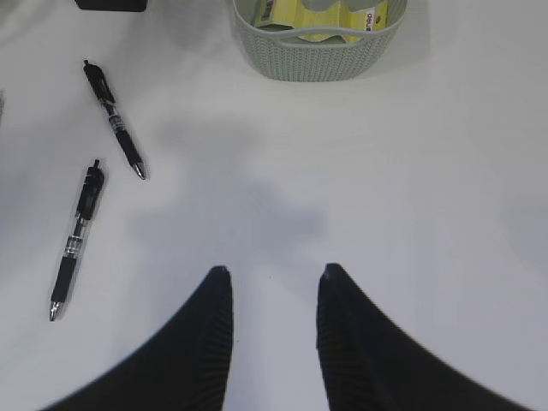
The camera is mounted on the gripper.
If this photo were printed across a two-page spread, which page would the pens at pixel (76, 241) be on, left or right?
Left

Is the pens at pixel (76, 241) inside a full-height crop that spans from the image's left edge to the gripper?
Yes

